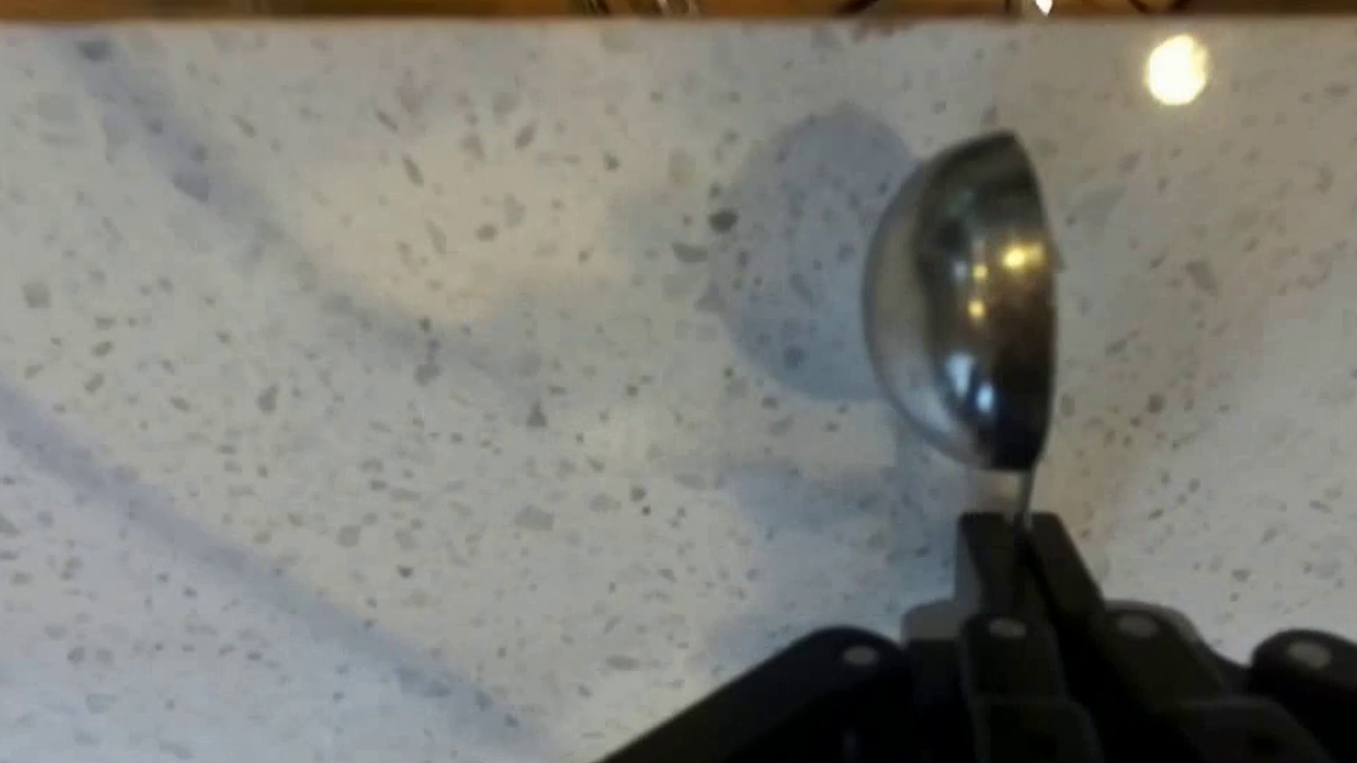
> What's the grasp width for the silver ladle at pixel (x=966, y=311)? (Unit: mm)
I'd say 26 millimetres.
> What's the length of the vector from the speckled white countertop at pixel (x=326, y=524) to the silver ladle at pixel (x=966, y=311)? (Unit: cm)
~9.6 centimetres
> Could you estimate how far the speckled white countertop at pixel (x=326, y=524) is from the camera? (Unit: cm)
Estimated at 15.1 centimetres.
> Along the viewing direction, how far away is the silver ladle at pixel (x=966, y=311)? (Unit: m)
0.130 metres.
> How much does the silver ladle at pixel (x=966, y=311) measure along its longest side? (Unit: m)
0.042 metres.
